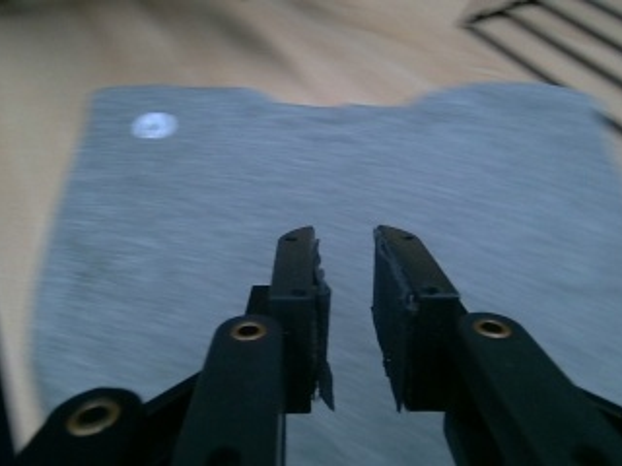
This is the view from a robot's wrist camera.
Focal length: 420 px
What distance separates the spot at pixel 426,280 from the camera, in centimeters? 7.9 cm
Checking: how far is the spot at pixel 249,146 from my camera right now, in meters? 0.215 m
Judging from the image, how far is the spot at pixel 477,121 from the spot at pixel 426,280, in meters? 0.177 m
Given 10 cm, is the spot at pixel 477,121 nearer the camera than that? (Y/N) N
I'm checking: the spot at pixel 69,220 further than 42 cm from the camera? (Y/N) N
